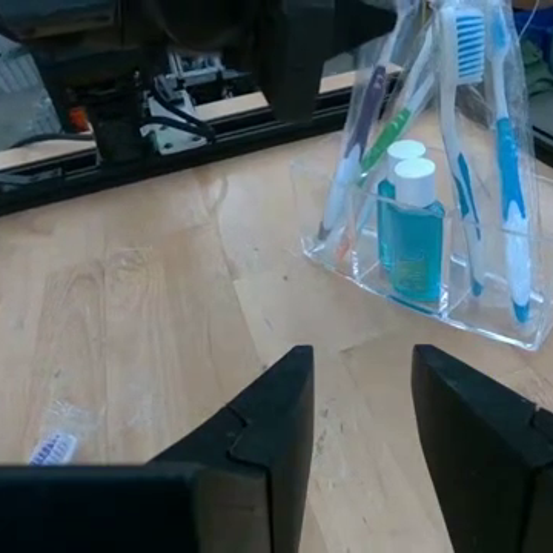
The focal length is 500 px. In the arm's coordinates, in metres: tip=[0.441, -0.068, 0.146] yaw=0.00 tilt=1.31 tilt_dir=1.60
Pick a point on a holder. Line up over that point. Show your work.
Holder: pixel (481, 315)
Spot straight below the gripper: below the picture
Error right in the picture ≈ 0.077 m
Error up in the picture ≈ 0.159 m
Picture right, in the arm's axes = (cos(yaw), sin(yaw)) = (cos(0.00), sin(0.00)) = (1.000, 0.000)
Picture up, in the arm's axes = (-sin(yaw), cos(yaw)) = (0.000, 1.000)
Move = error right * picture right + error up * picture up = 0.077 * (1.000, 0.000) + 0.159 * (0.000, 1.000) = (0.077, 0.159) m
Target = tip + move = (0.441, -0.068) + (0.077, 0.159) = (0.518, 0.091) m
Distance to move = sqrt(0.077^2 + 0.159^2) = 0.177 m
Lined up before moving (within 0.02 m)? 0.177 >= 0.02, so no
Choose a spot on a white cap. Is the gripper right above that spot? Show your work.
White cap: pixel (415, 192)
Spot straight below the gripper: below the picture
Error right in the picture ≈ 0.040 m
Error up in the picture ≈ 0.172 m
Picture right, in the arm's axes = (cos(yaw), sin(yaw)) = (cos(0.00), sin(0.00)) = (1.000, 0.000)
Picture up, in the arm's axes = (-sin(yaw), cos(yaw)) = (0.000, 1.000)
Move = error right * picture right + error up * picture up = 0.040 * (1.000, 0.000) + 0.172 * (0.000, 1.000) = (0.040, 0.172) m
Target = tip + move = (0.441, -0.068) + (0.040, 0.172) = (0.481, 0.104) m
Distance to move = sqrt(0.040^2 + 0.172^2) = 0.177 m
Lined up (within 0.02 m)? 0.177 >= 0.02, so no
